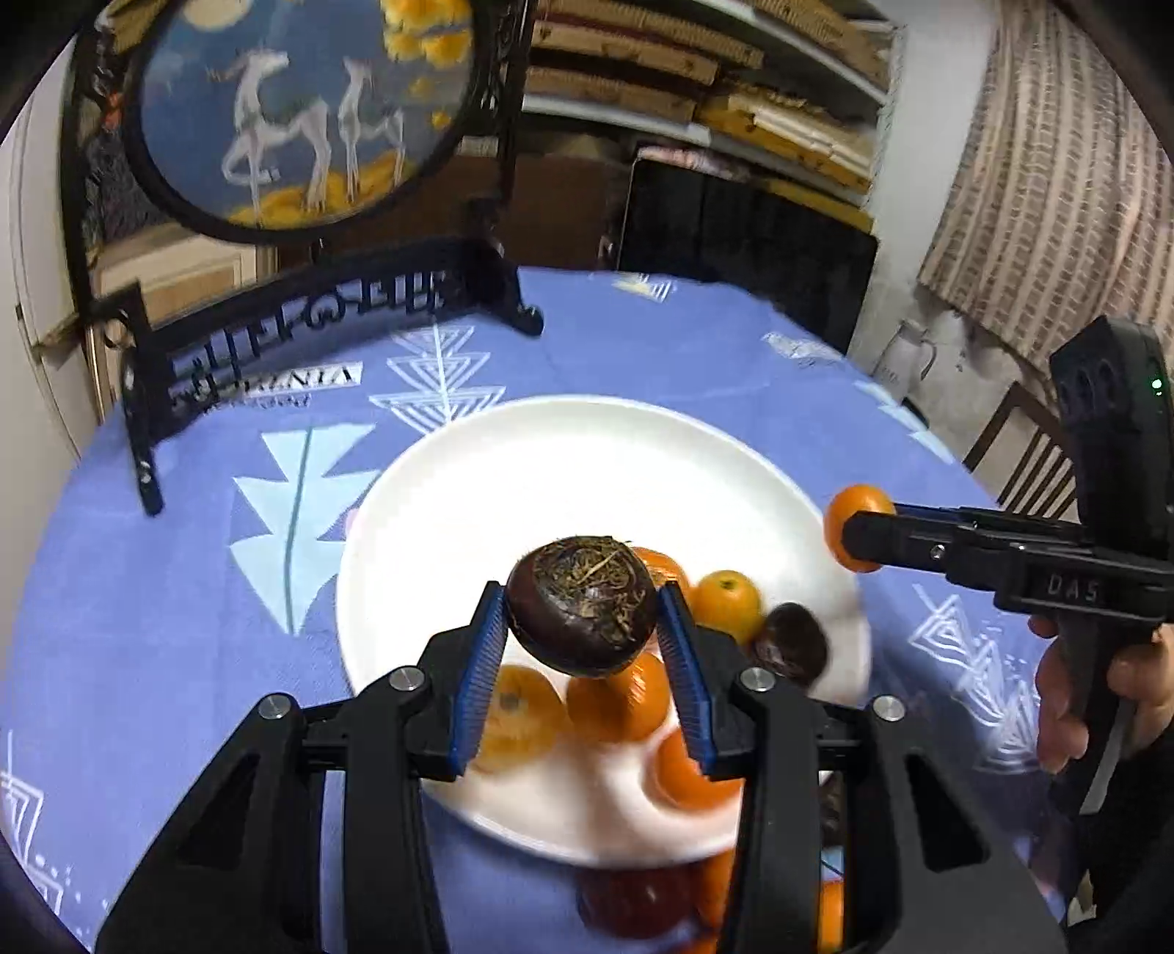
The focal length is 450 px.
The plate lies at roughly 27.3 centimetres from the camera.
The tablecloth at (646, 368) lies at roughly 41.8 centimetres from the camera.
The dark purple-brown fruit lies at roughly 10.5 centimetres from the camera.
